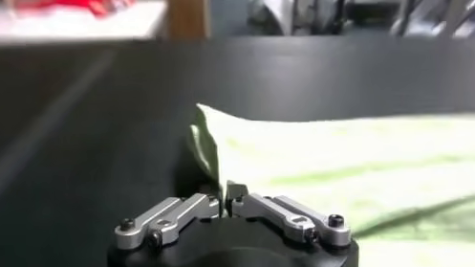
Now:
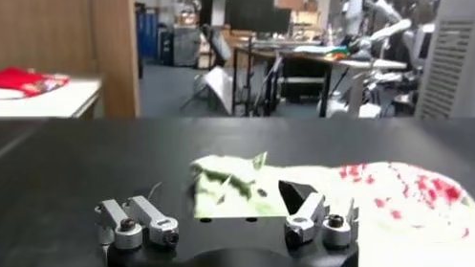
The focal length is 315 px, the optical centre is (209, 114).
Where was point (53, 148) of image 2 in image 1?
[142, 68]
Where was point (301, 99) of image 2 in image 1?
[368, 22]
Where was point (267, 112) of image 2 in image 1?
[336, 35]
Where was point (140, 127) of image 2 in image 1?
[231, 45]
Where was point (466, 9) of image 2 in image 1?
out of view
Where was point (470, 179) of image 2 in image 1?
out of view
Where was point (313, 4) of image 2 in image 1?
out of view
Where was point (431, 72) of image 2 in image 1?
out of view
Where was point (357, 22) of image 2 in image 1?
out of view
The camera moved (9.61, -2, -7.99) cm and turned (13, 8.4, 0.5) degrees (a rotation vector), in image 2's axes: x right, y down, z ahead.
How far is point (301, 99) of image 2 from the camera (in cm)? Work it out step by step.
In image 1: (368, 22)
Lens distortion: small
Without the rotation = (368, 22) rotated by (-13, -8.4, -0.5) degrees = (308, 98)
Shift in x = 308 - 301 = 7 px, too small to triangulate
Estimated depth: about 421.0 cm
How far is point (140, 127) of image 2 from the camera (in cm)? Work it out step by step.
In image 1: (231, 45)
Lens distortion: small
Without the rotation = (231, 45) rotated by (-13, -8.4, -0.5) degrees = (184, 118)
Shift in x = 184 - 140 = 44 px
Pixels from centre = 184 - 209 = -25 px
Depth = (focal length * move right - pixels from centre * move ahead) / shift = (315 * 9.61 - (-25) * (-7.99)) / 44 = (3027.15 - 199.75) / 44 = 2827.4 / 44 = 64.3 cm
